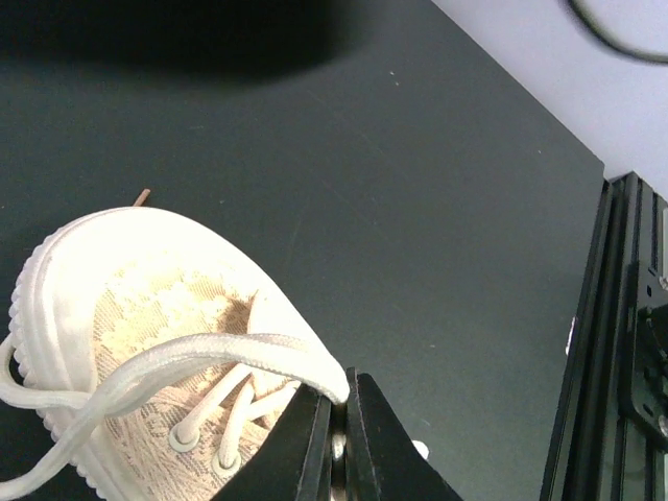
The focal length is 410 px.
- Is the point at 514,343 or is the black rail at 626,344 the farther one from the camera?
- The black rail at 626,344 is farther.
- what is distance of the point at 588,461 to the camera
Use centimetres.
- Approximately 27.0 cm.
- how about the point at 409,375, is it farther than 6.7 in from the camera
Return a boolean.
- True
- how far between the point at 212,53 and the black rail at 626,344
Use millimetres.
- The distance is about 405 mm.
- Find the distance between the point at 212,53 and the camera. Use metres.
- 0.292 m.
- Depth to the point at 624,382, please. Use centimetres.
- That's 31.6 cm.
